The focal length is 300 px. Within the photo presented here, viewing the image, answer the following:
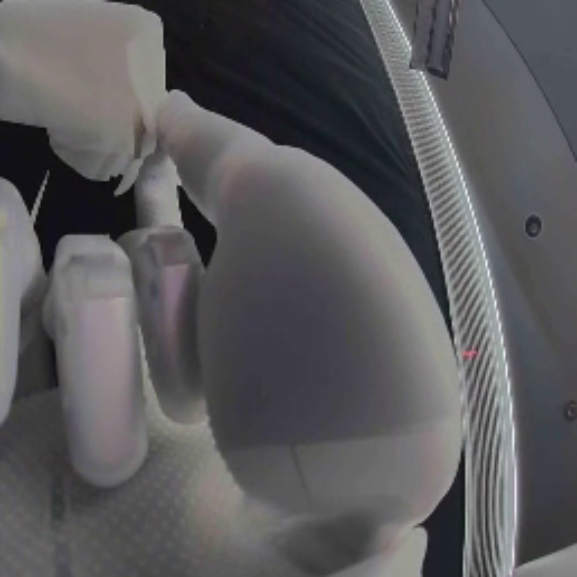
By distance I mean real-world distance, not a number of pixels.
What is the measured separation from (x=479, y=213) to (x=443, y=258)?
0.846 feet

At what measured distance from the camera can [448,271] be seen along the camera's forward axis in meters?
1.49

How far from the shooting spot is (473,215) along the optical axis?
138.6 centimetres

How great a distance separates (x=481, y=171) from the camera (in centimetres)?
135.2

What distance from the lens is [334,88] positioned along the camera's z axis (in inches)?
54.40

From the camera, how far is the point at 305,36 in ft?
4.48

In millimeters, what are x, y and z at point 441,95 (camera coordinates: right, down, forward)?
(946, -835, 1520)

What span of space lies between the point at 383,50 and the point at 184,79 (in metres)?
1.63

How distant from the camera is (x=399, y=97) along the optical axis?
5.760 feet

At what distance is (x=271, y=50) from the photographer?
118.1cm

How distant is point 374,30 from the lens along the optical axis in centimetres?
189.9

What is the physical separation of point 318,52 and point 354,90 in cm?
25.8

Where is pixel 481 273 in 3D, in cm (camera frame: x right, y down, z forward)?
(94.2, -1.4, 134.4)

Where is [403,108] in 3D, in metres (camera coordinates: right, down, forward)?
(0.775, -0.865, 1.725)

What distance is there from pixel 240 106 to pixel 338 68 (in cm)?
77.9

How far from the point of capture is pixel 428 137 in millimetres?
1597
